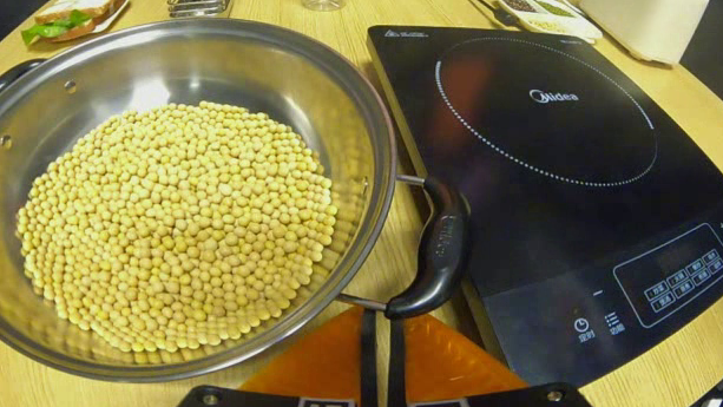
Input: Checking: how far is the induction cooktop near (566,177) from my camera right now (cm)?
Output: Somewhere near 21.3 centimeters.
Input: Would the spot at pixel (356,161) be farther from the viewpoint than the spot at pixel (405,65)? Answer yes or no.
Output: no
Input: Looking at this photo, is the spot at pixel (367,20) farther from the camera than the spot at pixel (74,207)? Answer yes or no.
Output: yes
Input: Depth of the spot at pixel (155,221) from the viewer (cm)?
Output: I'd say 20.2 centimeters.
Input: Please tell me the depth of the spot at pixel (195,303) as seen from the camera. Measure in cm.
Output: That's 17.5 centimeters.
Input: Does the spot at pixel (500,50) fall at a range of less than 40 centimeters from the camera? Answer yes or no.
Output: yes
